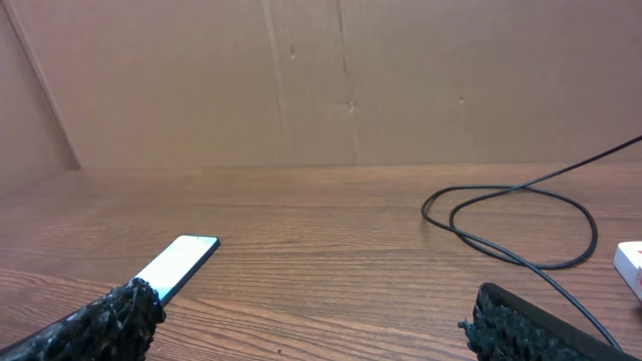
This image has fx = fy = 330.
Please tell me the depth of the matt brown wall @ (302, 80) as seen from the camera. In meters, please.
approximately 0.63 m

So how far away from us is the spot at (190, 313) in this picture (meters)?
approximately 0.36 m

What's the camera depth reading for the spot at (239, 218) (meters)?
approximately 0.53 m

